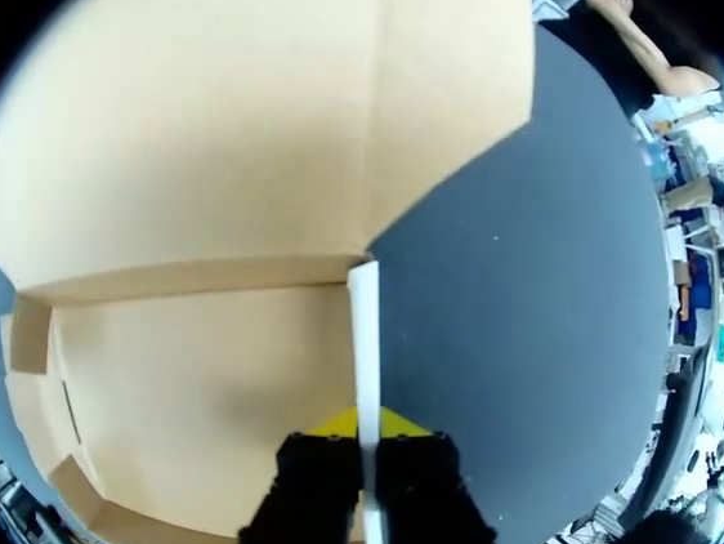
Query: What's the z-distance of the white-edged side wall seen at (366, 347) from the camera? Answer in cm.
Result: 7.1
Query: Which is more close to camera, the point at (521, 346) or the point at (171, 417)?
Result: point at (171, 417)
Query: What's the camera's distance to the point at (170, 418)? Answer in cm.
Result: 9.8
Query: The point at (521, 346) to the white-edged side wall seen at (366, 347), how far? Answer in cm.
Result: 10.5
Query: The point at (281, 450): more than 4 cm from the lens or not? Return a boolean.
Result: true
